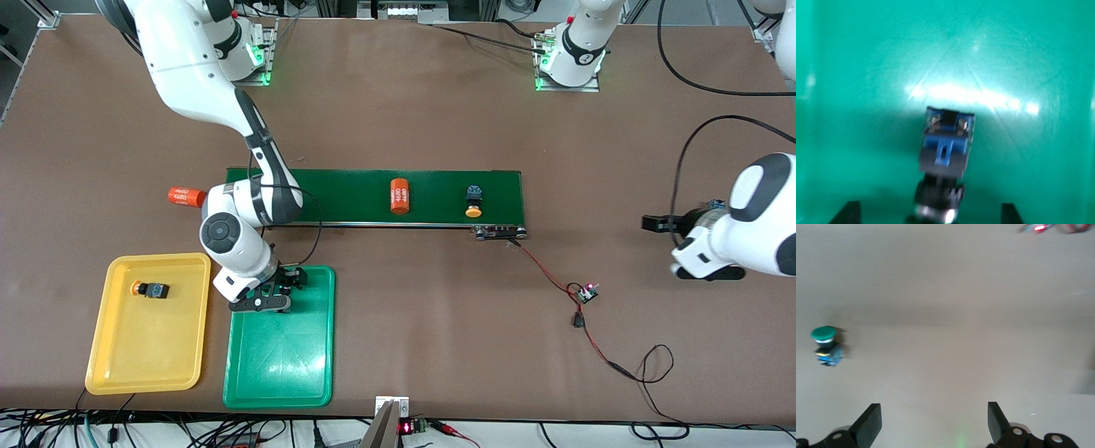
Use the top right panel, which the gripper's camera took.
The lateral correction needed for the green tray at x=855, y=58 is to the left.
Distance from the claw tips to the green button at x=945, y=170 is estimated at 31 millimeters.
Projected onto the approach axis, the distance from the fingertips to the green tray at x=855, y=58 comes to 38 millimeters.
